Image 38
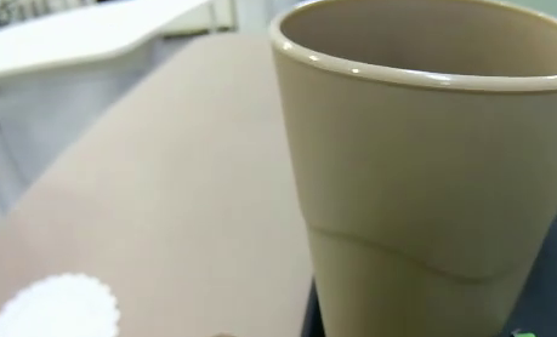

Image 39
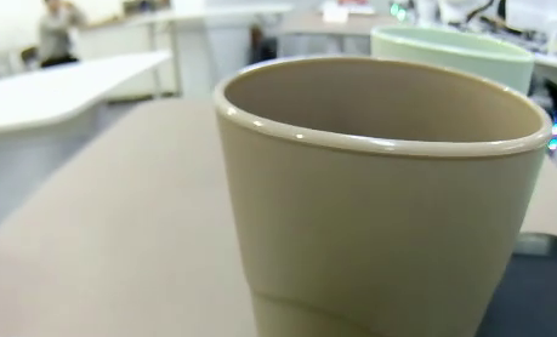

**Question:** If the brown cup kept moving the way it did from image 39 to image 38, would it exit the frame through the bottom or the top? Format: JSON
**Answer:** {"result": "the top"}

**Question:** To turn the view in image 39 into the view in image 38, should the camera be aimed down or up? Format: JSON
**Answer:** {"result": "down"}

